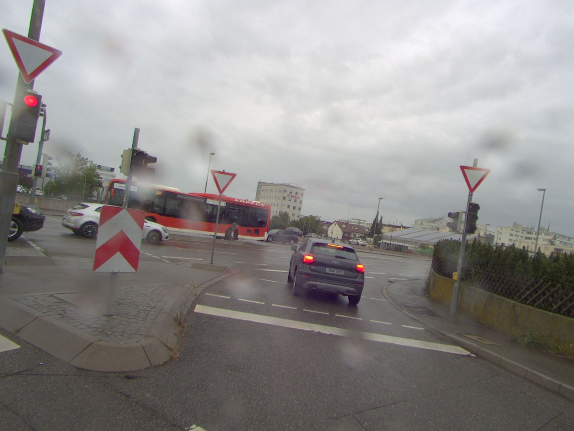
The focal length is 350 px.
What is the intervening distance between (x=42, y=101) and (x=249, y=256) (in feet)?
41.6

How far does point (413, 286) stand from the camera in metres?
16.4

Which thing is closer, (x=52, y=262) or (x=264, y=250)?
(x=52, y=262)

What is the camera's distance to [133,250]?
440cm

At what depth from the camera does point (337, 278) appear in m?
8.56

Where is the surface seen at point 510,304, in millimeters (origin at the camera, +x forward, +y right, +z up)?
(7666, 5068, -1946)

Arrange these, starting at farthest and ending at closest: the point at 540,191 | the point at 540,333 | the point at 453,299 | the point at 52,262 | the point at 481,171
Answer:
the point at 540,191
the point at 453,299
the point at 481,171
the point at 52,262
the point at 540,333

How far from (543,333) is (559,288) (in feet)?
3.01

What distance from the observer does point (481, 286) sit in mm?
9895

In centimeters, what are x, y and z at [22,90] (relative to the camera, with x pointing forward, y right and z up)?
(647, -455, 207)

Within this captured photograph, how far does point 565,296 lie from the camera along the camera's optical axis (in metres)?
6.62

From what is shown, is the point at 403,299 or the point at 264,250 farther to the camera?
the point at 264,250

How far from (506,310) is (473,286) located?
80.2 inches

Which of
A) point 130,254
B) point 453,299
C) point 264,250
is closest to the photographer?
point 130,254

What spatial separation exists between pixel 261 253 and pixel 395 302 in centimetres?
1112

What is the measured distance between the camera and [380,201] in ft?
176

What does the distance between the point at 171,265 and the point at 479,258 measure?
9.16m

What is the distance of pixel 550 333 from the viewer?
21.8 ft

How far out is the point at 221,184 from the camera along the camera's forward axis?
11443mm

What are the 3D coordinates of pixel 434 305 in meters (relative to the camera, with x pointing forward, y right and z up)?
(11.12, 4.79, -2.82)

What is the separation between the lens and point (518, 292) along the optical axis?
25.1 feet

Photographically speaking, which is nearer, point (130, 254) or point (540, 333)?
point (130, 254)

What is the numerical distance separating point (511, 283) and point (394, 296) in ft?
15.0
